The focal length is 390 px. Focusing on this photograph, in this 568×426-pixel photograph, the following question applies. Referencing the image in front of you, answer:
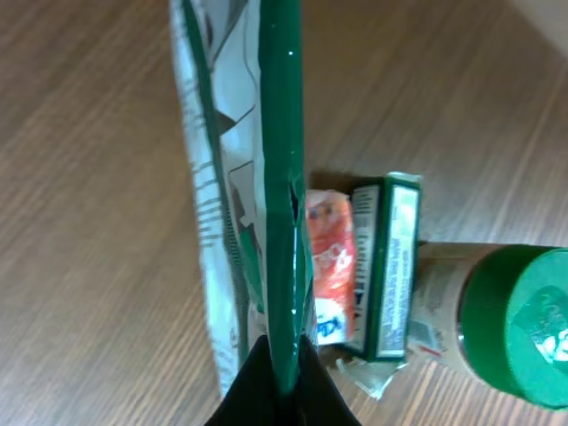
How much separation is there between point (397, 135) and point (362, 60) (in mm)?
50

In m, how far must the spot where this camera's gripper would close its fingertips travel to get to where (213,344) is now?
0.111

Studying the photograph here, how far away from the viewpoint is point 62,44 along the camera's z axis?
18.2 cm

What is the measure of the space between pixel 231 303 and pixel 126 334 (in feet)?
0.171

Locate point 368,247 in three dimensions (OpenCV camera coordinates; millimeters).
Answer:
(42, 17, 192)

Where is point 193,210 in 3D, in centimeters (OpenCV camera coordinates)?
(-4.6, -0.2, 19.6)

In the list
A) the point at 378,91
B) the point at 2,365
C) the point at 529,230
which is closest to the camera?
the point at 2,365

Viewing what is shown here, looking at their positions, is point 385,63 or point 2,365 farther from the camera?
point 385,63

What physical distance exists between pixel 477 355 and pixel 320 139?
134mm

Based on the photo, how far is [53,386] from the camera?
0.565 ft

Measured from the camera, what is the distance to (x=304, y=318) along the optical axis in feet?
0.278

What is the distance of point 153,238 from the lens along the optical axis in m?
0.189

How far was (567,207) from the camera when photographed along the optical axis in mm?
280

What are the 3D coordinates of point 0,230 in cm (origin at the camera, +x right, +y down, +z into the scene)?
(-12.7, 0.8, 17.0)

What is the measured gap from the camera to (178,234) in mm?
193

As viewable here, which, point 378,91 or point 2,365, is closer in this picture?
point 2,365

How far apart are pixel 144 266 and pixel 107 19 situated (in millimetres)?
124

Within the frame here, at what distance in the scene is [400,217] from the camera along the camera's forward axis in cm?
19.0

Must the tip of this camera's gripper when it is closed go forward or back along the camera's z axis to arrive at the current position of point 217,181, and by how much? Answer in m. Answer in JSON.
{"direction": "forward", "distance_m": 0.092}

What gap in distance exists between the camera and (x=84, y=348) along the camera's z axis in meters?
0.177

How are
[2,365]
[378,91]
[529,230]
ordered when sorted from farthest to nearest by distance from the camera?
[529,230]
[378,91]
[2,365]

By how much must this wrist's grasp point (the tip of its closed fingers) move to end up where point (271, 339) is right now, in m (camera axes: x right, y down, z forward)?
(-0.002, -0.008, -0.015)

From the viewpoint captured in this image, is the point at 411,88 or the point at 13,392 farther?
the point at 411,88

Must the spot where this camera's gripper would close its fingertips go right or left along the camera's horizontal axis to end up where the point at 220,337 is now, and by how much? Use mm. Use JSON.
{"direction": "left", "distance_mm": 32}

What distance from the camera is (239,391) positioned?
6.5 cm

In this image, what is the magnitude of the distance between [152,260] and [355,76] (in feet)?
0.516

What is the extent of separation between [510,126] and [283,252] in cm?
25.3
